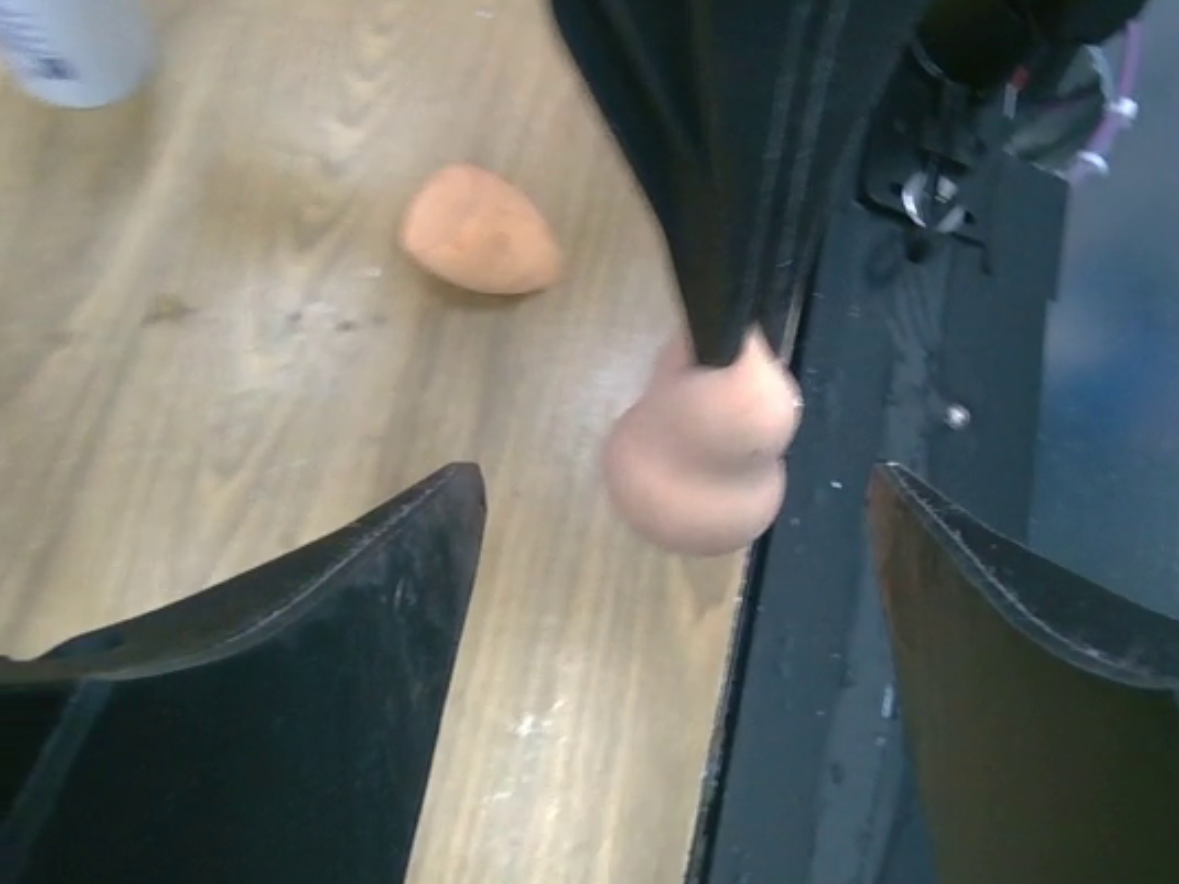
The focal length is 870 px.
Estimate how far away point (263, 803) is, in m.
0.075
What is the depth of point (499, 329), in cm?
31.7
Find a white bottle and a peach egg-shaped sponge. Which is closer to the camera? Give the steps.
White bottle: at (76, 27), depth ≈ 24.6 cm
Peach egg-shaped sponge: at (693, 457), depth ≈ 16.2 cm
Comparison: 16.2 < 24.6
Closer: peach egg-shaped sponge
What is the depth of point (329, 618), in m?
0.088
